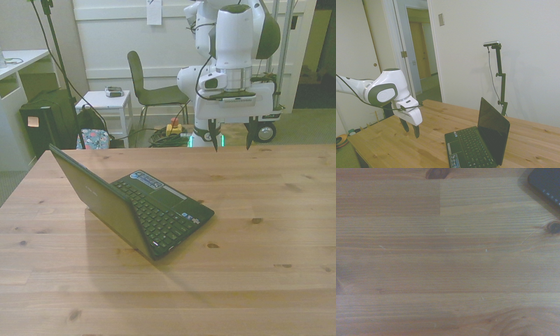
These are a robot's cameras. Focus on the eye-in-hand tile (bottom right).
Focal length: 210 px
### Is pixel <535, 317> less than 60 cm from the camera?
Yes

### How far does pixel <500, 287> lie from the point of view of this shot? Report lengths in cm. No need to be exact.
Roughly 24 cm

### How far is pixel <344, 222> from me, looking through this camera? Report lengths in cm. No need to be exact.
Roughly 26 cm

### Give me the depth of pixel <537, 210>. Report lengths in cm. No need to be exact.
Roughly 25 cm

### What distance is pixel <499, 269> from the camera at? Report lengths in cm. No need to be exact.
Roughly 25 cm

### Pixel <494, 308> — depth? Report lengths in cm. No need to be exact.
Roughly 24 cm

